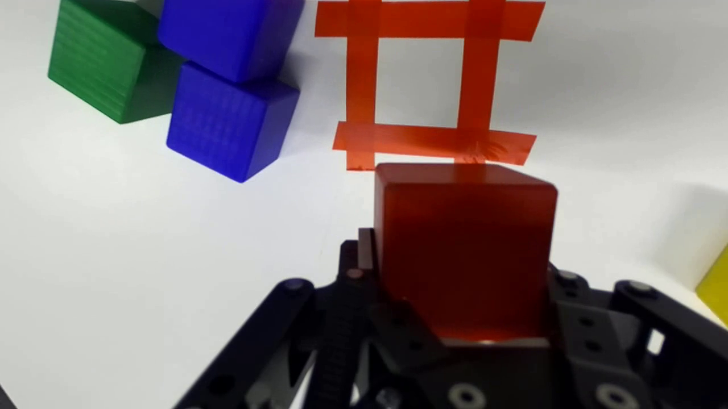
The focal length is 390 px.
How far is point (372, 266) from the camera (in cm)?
13.1
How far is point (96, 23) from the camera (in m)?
0.198
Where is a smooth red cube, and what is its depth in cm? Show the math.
Position in the image: (463, 215)
Opposite edges: (378, 251), (549, 252)
Size in the image = √((549 − 378)² + (252 − 251)²) = 171 px
True size ≈ 5.2 cm
Depth = focal length × true size ÷ size in the image = 390 × 5.2 ÷ 171 = 11.9 cm
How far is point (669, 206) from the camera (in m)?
0.217
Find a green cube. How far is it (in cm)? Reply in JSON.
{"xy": [115, 67], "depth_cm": 20.5}
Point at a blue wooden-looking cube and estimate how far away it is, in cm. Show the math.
Position in the image: (231, 117)
Opposite edges: (172, 113), (284, 136)
Size in the image = √((284 − 172)² + (136 − 113)²) = 114 px
True size ≈ 6.2 cm
Depth = focal length × true size ÷ size in the image = 390 × 6.2 ÷ 114 = 21.2 cm
